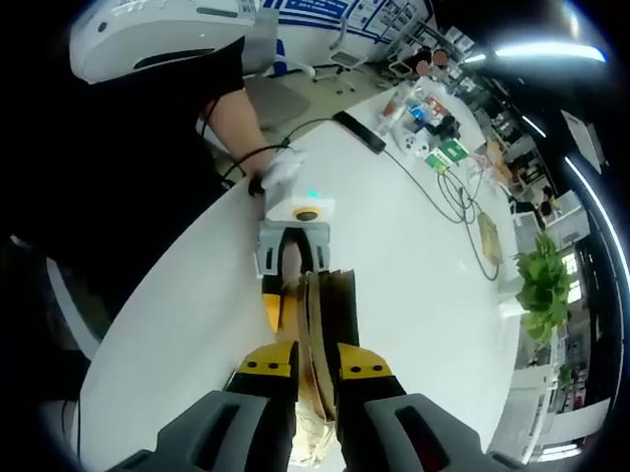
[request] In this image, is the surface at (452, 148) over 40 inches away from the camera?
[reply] No
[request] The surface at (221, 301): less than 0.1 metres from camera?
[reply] No
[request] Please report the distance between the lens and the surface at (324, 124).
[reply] About 495 millimetres
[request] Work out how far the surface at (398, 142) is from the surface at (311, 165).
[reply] About 354 millimetres
